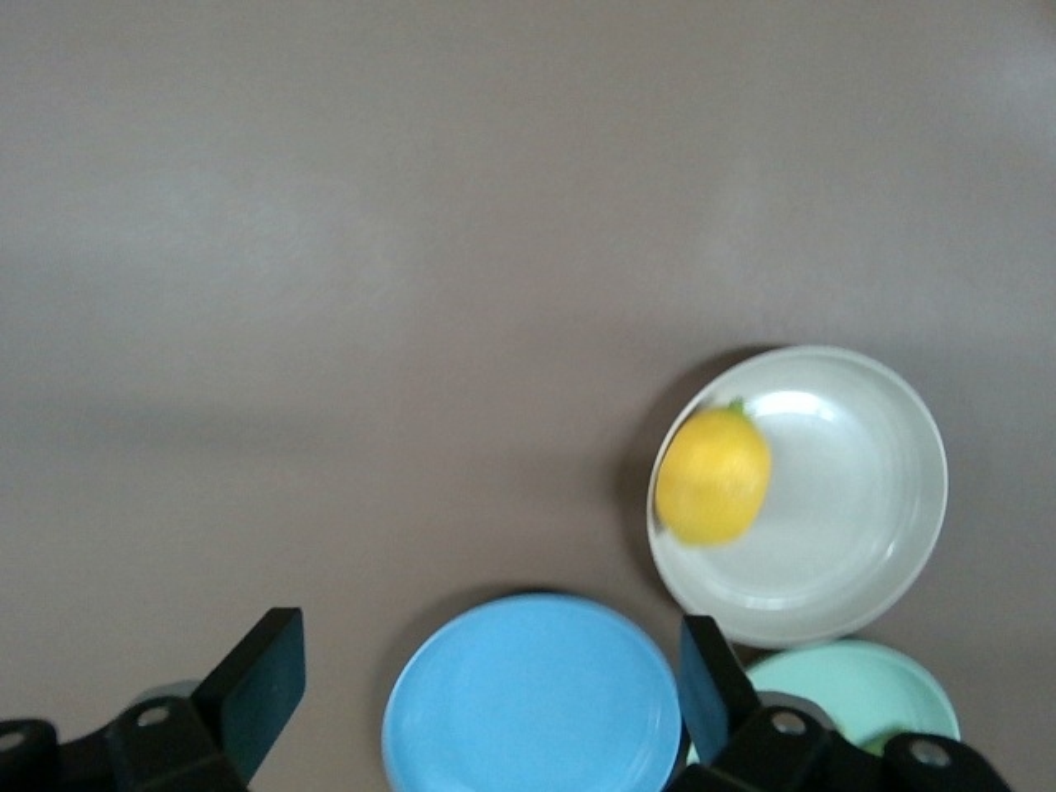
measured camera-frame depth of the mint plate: 45.6 cm
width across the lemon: 6.4 cm
